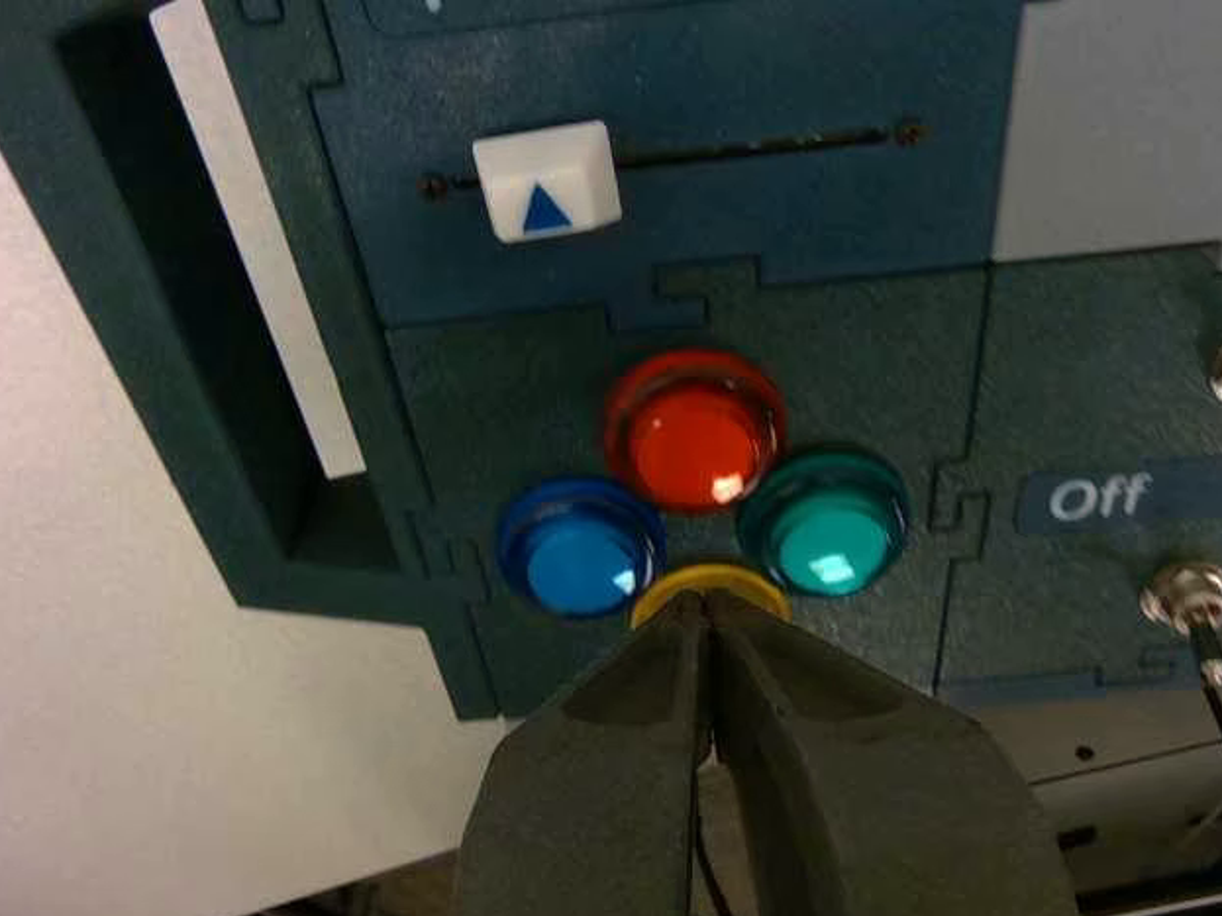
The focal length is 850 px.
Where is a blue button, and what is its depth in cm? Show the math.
Location: (579, 540)
Edges: (499, 548), (663, 548)
Size in pixels = 663 - 499 = 164 px
Physical size ≈ 3.1 cm
Distance = focal length · physical size / size in pixels = 850 · 3.1 / 164 = 16.1 cm
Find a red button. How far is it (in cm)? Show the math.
Location: (695, 407)
Edges: (607, 431), (783, 431)
Size in pixels = 783 - 607 = 176 px
Physical size ≈ 3.1 cm
Distance = focal length · physical size / size in pixels = 850 · 3.1 / 176 = 15.0 cm
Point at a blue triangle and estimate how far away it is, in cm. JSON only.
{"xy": [544, 216], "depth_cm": 11.5}
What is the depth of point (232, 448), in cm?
15.3
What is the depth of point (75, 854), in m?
0.383
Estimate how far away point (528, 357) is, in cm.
14.4
